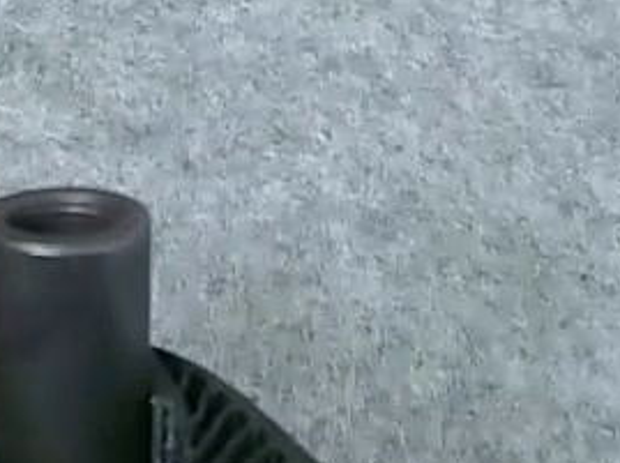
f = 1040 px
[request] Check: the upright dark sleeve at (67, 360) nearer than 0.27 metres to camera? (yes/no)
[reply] Yes
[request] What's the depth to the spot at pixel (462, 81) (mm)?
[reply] 247 millimetres
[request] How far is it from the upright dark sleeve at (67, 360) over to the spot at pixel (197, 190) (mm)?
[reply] 102 millimetres
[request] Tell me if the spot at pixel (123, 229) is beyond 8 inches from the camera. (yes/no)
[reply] No
